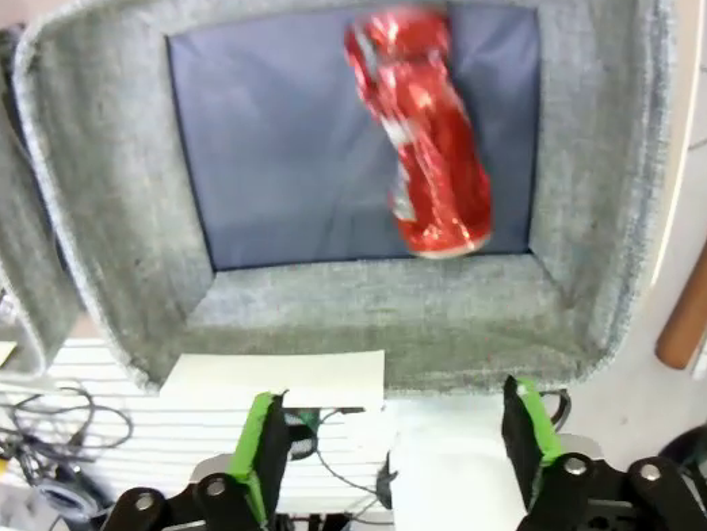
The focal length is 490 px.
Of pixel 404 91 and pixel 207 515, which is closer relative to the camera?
pixel 207 515

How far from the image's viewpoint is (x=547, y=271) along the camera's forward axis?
0.307 metres

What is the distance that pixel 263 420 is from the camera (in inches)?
4.95

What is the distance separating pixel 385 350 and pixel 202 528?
0.208m

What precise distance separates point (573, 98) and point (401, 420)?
30.6 cm

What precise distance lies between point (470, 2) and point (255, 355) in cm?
24.1

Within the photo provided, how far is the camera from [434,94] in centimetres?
23.6

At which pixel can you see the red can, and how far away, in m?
(417, 134), 0.246 m

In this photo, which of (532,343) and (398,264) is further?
(398,264)

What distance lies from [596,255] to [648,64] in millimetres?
119

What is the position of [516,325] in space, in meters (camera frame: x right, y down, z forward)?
(0.102, 0.037, 0.296)

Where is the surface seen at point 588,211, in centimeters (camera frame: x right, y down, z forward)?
(13.7, -3.3, 26.6)

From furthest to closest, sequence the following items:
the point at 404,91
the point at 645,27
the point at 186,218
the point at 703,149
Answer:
1. the point at 703,149
2. the point at 186,218
3. the point at 404,91
4. the point at 645,27

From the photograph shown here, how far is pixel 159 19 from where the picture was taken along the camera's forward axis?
0.788ft

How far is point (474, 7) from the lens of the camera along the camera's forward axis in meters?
0.241

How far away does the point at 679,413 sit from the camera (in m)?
1.593

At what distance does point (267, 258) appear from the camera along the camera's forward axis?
12.93 inches

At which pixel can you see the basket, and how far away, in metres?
(377, 317), 0.318 metres

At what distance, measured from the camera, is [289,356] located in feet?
0.967
